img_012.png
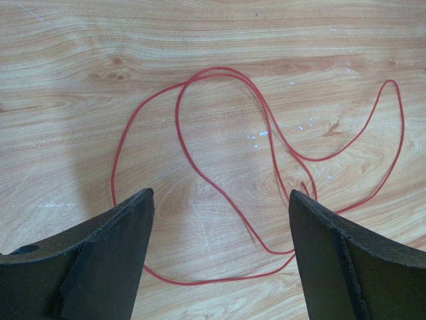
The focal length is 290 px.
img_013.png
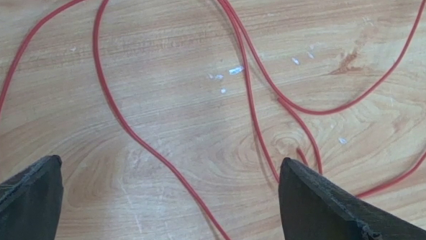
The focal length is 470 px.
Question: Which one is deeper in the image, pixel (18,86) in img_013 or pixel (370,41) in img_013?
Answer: I'd go with pixel (370,41) in img_013.

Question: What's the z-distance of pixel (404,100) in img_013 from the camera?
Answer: That's 0.301 m.

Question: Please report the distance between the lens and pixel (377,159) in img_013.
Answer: I'd say 0.290 m.

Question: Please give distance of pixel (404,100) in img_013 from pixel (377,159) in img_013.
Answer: About 0.043 m.

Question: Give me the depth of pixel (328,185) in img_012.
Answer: Somewhere near 0.264 m.

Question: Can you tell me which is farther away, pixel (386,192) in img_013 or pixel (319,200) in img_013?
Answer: I'd go with pixel (386,192) in img_013.

